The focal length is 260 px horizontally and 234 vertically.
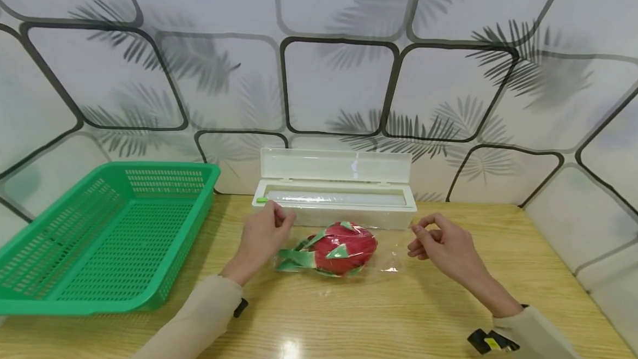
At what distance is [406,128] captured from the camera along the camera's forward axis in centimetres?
53.1

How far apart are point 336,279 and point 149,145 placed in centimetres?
49.1

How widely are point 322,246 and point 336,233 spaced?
0.03 m

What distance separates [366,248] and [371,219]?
0.353 ft

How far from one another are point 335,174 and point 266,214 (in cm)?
20.5

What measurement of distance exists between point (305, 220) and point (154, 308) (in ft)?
0.96

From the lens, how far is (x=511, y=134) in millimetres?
512

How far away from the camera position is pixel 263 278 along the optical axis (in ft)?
1.57

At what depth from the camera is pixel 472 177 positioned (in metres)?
0.60

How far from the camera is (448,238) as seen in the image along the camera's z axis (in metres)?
0.38

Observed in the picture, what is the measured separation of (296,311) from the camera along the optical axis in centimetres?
44.0

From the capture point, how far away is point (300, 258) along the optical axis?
0.46 m

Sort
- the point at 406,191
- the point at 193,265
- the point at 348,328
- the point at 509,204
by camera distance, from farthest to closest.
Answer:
the point at 509,204, the point at 406,191, the point at 193,265, the point at 348,328

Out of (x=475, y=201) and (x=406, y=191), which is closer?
(x=406, y=191)

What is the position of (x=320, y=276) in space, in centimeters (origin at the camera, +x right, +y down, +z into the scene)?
(0.3, 20.2, 49.0)

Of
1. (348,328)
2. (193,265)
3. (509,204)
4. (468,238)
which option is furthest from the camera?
(509,204)

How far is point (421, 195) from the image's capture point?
0.64 meters

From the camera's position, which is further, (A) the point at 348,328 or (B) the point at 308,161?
(B) the point at 308,161

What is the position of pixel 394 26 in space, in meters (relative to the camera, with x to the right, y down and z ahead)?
(0.115, -0.257, 0.397)

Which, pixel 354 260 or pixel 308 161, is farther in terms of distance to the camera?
pixel 308 161

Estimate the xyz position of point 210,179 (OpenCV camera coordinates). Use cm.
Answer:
(-22.5, 0.1, 55.1)

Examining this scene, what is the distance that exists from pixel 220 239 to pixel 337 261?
26.4 centimetres

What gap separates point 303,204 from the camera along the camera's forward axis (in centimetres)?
53.3
